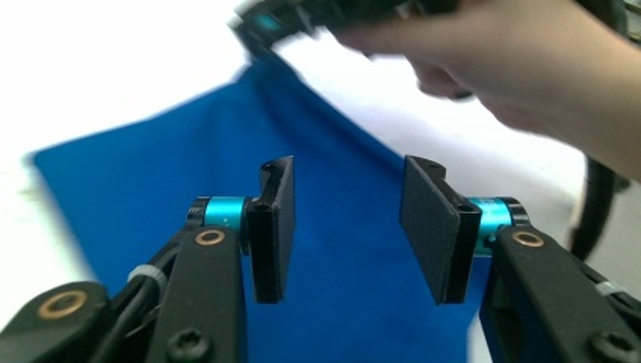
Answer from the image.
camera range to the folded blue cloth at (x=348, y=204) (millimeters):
201
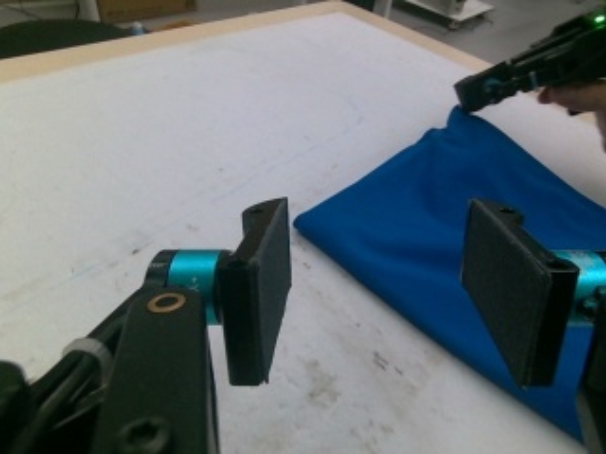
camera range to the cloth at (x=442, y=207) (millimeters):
271
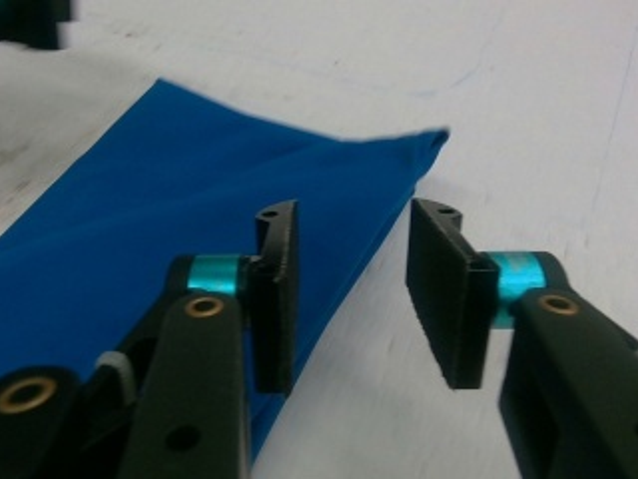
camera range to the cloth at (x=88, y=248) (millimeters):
192
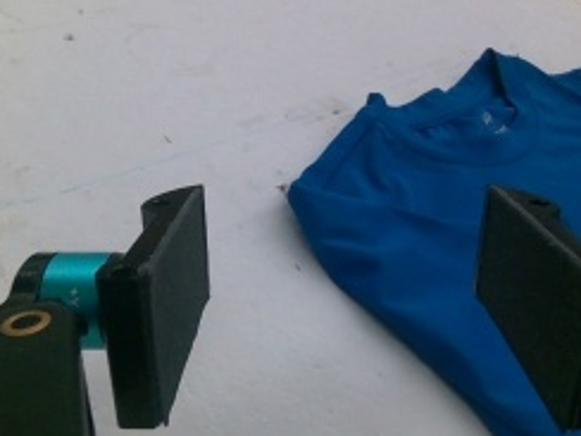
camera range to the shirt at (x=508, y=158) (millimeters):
275
